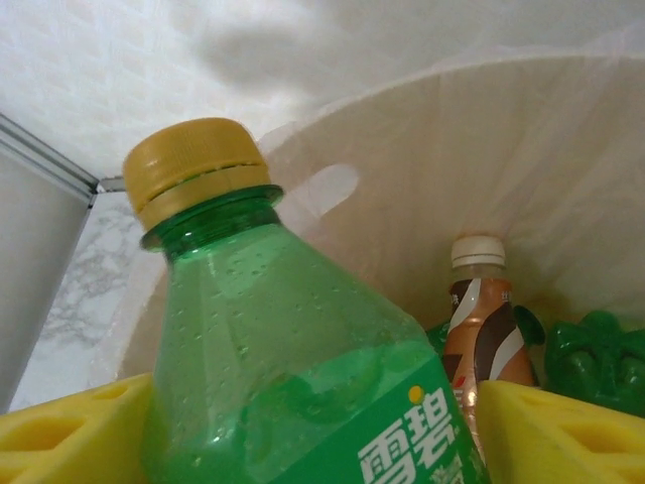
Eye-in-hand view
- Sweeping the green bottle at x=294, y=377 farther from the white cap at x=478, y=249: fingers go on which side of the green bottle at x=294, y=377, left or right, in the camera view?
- Right.
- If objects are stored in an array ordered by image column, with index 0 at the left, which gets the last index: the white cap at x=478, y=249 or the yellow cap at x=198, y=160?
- The white cap.
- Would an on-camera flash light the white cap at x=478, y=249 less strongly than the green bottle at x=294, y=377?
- Yes.
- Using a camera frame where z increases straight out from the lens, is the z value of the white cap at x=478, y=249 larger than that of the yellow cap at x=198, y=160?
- Yes.
